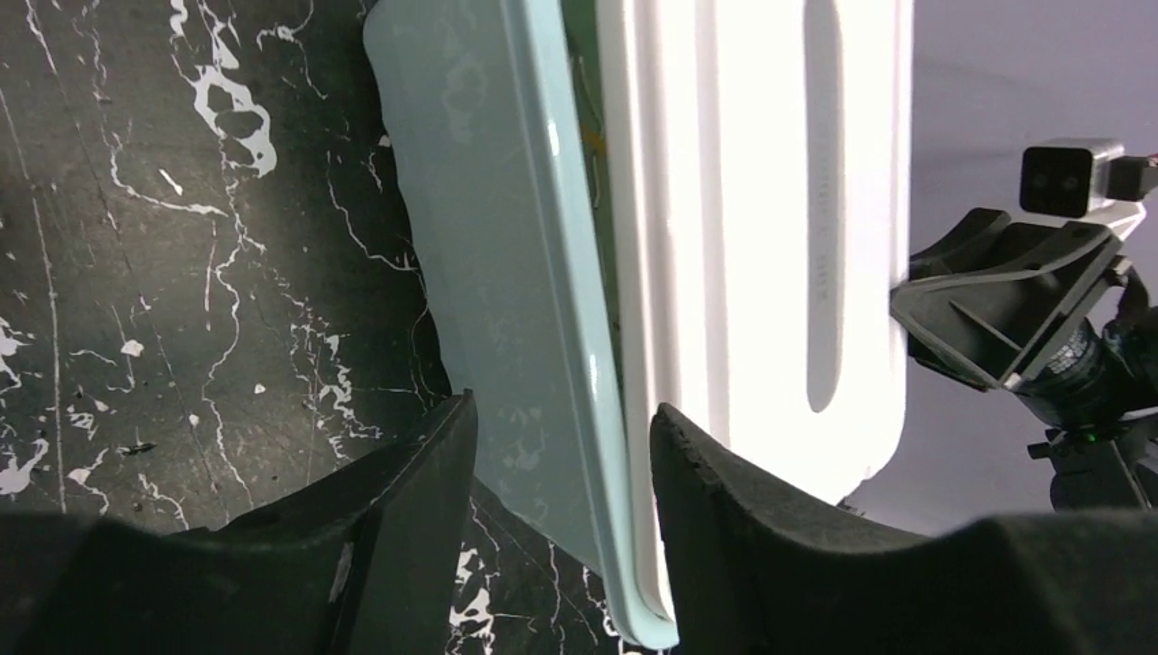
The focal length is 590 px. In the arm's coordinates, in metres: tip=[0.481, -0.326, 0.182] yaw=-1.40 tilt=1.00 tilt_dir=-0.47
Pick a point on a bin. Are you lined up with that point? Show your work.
Bin: pixel (688, 178)
Going straight down, the gripper lands at: (315, 335)
Gap right in the picture ≈ 0.061 m
Gap up in the picture ≈ 0.061 m
Picture right, in the arm's axes = (cos(yaw), sin(yaw)) = (cos(-1.40), sin(-1.40)) = (0.170, -0.985)
Picture up, in the arm's axes = (-sin(yaw), cos(yaw)) = (0.985, 0.170)
Move = gap right × picture right + gap up × picture up = 0.061 × (0.170, -0.985) + 0.061 × (0.985, 0.170) = (0.070, -0.050) m
Target = tip + move = (0.481, -0.326) + (0.070, -0.050) = (0.551, -0.376) m
Distance to move = √(0.070² + (-0.050)²) = 0.086 m
Lined up (within 0.02 m)? 0.086 ≥ 0.02, so no
